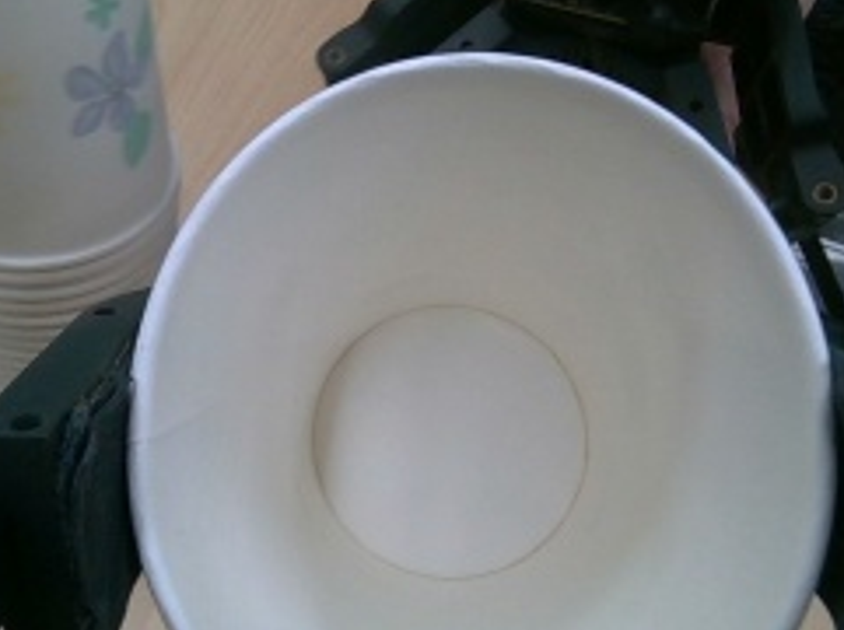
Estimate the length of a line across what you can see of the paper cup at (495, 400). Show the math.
True span ≈ 7.1 cm
Edge pixels: (138, 400), (824, 400)
Span in pixels = 824 - 138 = 686 px
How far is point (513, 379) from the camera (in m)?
0.11
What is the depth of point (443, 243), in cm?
10.0
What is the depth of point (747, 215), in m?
0.08
